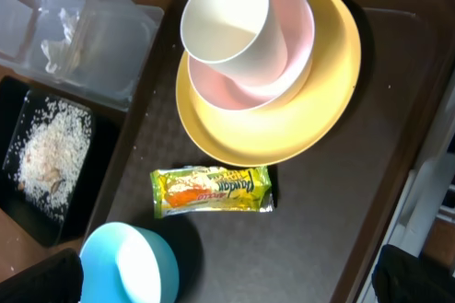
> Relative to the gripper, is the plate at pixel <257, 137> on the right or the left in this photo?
Right.
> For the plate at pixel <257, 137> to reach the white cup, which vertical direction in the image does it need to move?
Up.
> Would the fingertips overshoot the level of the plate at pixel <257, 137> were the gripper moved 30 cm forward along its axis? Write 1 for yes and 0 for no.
1
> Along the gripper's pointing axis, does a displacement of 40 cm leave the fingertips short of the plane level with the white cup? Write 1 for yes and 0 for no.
0
